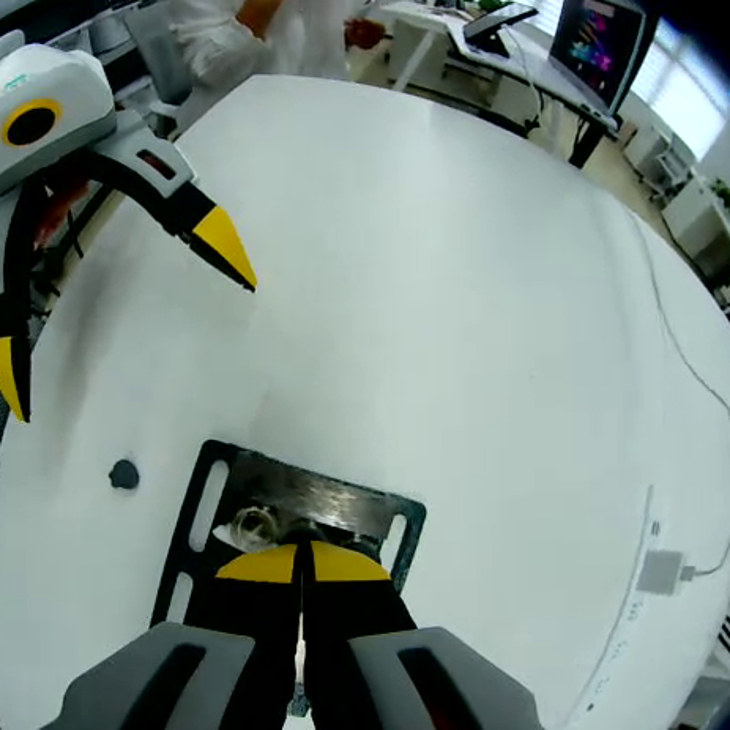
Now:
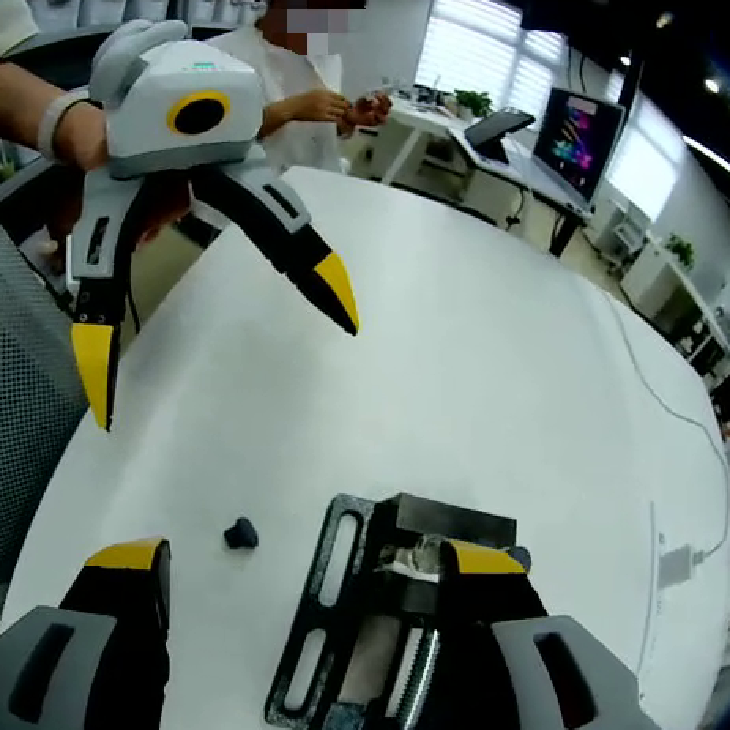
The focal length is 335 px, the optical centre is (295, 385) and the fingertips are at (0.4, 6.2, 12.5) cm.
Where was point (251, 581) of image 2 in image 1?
[130, 517]
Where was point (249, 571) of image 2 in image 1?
[130, 508]
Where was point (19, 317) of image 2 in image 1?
out of view
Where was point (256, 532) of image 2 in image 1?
[137, 473]
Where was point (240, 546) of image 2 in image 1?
[119, 487]
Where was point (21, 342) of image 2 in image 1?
out of view
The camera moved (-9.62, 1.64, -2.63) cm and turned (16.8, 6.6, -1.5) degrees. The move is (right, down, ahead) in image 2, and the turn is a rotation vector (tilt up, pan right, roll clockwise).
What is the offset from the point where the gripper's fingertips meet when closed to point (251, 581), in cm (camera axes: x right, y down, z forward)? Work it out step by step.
Match in image 1: (130, 517)
Lens distortion: too large to triangulate
Depth ≈ 16.1 cm
Right of the camera ≈ -2.5 cm
Down from the camera ≈ 10.8 cm
Offset = (right, down, depth) − fingertips = (-2.5, 10.8, 16.1) − (0.4, 6.2, 12.5) = (-2.9, 4.6, 3.6) cm
Between the fingers? no
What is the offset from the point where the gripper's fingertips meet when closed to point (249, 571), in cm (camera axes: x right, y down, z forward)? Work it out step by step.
Match in image 1: (130, 508)
Lens distortion: too large to triangulate
Depth ≈ 16.4 cm
Right of the camera ≈ -2.6 cm
Down from the camera ≈ 10.3 cm
Offset = (right, down, depth) − fingertips = (-2.6, 10.3, 16.4) − (0.4, 6.2, 12.5) = (-3.0, 4.1, 3.9) cm
Between the fingers? no
